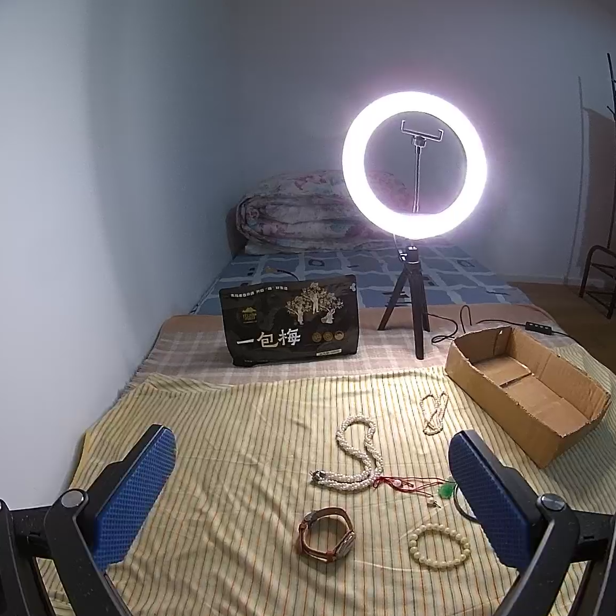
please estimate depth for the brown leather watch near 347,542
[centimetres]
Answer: ~28 centimetres.
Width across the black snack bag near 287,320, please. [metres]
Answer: ~0.14 metres.
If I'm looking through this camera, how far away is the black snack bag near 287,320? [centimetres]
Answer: ~57 centimetres.
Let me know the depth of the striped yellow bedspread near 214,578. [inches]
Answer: ~10 inches.
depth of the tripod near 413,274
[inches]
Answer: ~23 inches.
